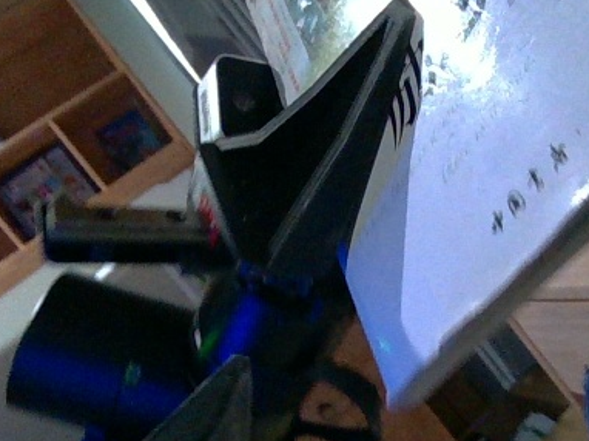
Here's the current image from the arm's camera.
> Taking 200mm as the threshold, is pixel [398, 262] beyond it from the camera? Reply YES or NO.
NO
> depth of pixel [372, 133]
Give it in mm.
The camera is 171mm from pixel [372, 133].
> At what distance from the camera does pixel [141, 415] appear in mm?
236mm, roughly.
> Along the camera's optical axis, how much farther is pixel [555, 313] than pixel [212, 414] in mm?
Depth difference is 475mm.
